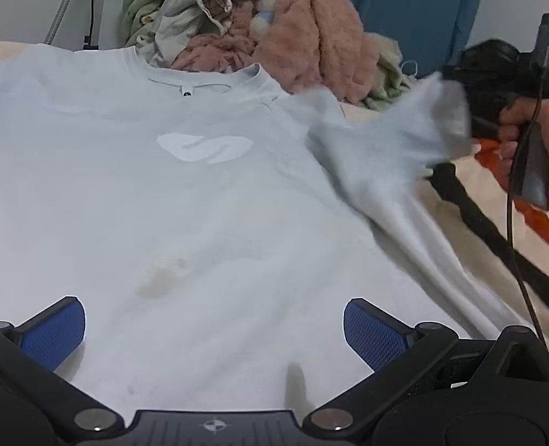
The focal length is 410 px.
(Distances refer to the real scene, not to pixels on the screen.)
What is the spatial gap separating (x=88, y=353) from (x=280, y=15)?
1.093 m

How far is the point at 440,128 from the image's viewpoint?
0.391 metres

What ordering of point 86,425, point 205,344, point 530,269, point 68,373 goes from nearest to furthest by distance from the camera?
1. point 86,425
2. point 68,373
3. point 205,344
4. point 530,269

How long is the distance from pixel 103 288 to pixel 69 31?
1415 millimetres

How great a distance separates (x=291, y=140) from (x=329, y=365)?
1.051 feet

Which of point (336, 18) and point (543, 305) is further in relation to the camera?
point (336, 18)

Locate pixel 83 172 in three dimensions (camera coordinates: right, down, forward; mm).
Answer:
(-151, -40, 294)

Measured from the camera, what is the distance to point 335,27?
112.3 centimetres

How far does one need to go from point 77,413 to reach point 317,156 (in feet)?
1.365

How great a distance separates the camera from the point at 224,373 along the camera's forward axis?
189 millimetres

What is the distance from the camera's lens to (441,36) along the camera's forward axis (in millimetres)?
1812

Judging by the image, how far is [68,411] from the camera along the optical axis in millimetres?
60

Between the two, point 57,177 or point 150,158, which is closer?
point 57,177

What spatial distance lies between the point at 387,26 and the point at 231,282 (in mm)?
1833

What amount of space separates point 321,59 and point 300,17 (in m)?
0.145

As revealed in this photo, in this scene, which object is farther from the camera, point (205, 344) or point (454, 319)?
point (454, 319)

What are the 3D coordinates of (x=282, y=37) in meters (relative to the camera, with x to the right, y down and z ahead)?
(0.035, -0.513, 1.041)

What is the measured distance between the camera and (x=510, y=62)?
11.77 inches

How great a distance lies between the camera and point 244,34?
1118 millimetres

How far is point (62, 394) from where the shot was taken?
0.064 meters

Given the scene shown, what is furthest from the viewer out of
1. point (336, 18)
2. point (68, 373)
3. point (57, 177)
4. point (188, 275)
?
point (336, 18)

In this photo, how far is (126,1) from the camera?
122.6cm

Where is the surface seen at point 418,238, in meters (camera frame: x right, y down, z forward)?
(0.127, 0.014, 0.340)
